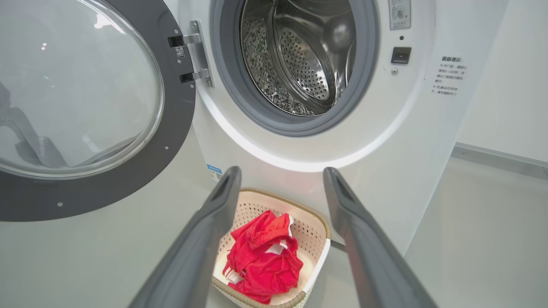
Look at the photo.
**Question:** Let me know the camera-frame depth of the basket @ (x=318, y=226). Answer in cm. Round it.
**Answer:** 45 centimetres

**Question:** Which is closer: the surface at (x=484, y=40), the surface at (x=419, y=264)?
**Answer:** The surface at (x=484, y=40)

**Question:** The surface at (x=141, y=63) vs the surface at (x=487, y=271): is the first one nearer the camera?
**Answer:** Yes

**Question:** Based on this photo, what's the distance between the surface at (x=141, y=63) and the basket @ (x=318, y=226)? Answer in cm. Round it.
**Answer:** 45 centimetres

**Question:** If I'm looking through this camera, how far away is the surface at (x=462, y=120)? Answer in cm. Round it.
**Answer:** 26 centimetres

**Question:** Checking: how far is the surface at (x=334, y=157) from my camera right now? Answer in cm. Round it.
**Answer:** 40 centimetres

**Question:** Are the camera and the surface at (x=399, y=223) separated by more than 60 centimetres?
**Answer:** No

